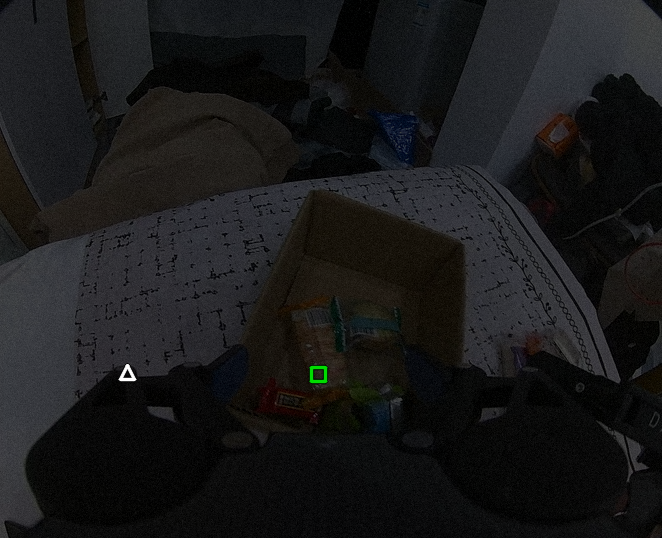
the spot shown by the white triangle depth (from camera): 3.1 inches
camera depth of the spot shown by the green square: 9.2 inches
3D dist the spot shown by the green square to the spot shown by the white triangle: 6.7 inches
